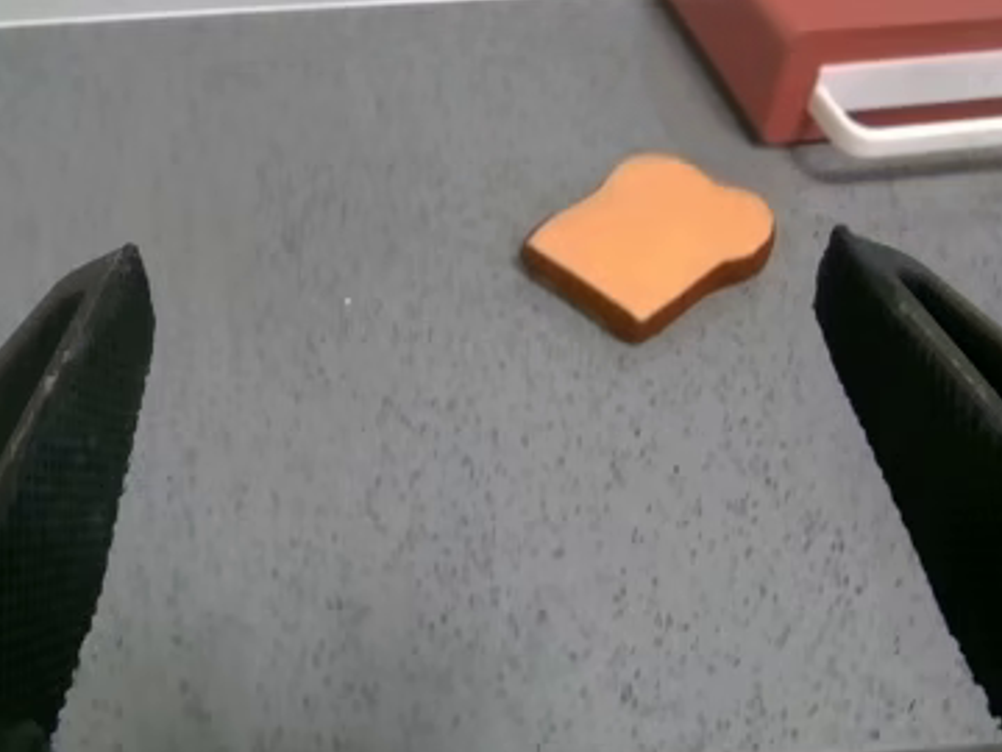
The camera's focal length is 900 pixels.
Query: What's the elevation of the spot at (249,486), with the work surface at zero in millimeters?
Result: 0 millimetres
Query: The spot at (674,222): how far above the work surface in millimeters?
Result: 24 millimetres
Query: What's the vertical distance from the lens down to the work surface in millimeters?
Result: 326 millimetres
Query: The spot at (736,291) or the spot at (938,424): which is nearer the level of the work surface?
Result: the spot at (736,291)
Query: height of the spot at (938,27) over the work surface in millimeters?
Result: 77 millimetres
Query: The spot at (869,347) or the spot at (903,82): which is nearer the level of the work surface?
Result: the spot at (903,82)
